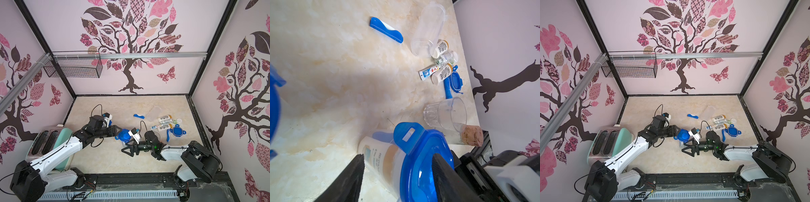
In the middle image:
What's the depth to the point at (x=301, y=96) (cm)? From where the picture was taken, the point at (x=301, y=96) is about 16.5 cm away.
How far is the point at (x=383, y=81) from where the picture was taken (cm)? The depth of the point at (x=383, y=81) is 26.7 cm.
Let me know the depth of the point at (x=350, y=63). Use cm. In camera coordinates, the point at (x=350, y=63) has a depth of 21.9 cm.
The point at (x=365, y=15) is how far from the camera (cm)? The distance between the lens and the point at (x=365, y=15) is 25.4 cm.
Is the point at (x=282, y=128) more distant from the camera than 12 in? No
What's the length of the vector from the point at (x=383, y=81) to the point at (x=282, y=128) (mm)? The distance of the point at (x=383, y=81) from the point at (x=282, y=128) is about 187 mm.
